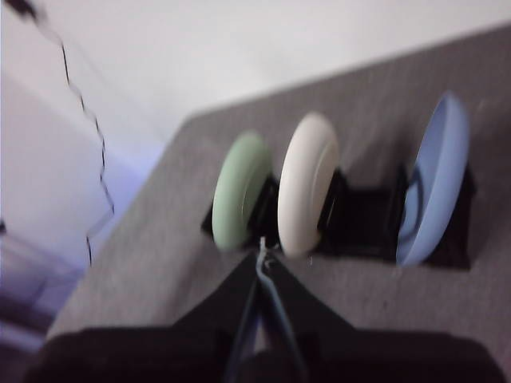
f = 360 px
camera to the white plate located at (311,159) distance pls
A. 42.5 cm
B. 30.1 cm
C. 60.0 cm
A

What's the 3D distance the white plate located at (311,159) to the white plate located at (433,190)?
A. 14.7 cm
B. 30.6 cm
A

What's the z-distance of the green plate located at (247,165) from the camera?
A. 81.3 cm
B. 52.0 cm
B

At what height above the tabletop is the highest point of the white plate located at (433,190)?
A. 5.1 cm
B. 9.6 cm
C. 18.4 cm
C

